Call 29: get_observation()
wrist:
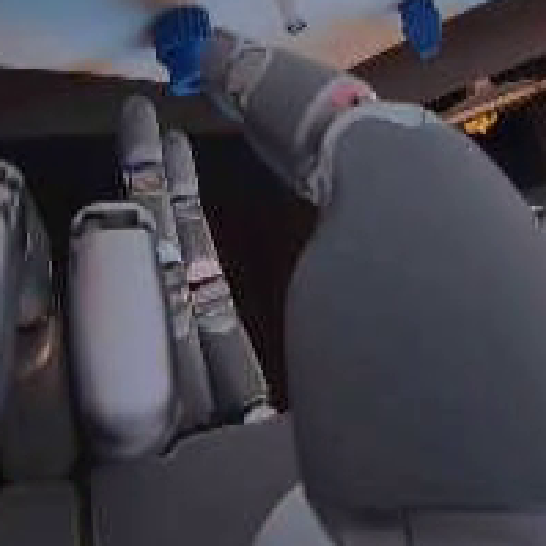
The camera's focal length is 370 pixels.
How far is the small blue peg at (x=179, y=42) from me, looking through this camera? 111 mm
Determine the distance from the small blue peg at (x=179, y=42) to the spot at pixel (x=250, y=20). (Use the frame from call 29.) 41 mm
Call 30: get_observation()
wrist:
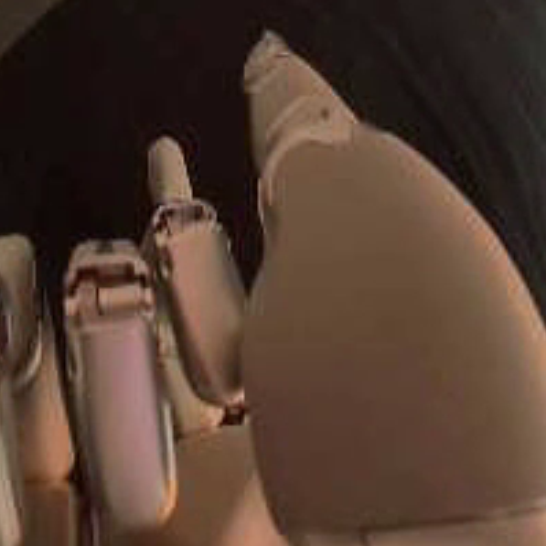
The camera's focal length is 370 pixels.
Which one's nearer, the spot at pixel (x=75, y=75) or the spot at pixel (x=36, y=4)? the spot at pixel (x=36, y=4)
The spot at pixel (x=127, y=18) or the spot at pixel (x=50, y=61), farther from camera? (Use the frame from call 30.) the spot at pixel (x=127, y=18)
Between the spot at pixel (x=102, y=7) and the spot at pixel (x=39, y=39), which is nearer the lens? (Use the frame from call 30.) the spot at pixel (x=39, y=39)
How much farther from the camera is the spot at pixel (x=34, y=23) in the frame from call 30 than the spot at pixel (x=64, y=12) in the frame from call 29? 151 mm
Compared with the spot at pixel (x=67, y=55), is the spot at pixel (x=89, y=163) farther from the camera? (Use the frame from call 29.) yes
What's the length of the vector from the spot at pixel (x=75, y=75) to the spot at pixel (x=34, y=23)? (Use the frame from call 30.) 53 mm
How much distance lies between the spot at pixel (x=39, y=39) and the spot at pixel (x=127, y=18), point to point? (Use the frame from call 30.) 91 mm
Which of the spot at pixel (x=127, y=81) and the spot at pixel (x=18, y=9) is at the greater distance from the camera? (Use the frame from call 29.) the spot at pixel (x=127, y=81)
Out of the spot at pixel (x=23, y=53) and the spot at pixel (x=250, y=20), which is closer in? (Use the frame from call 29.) the spot at pixel (x=23, y=53)
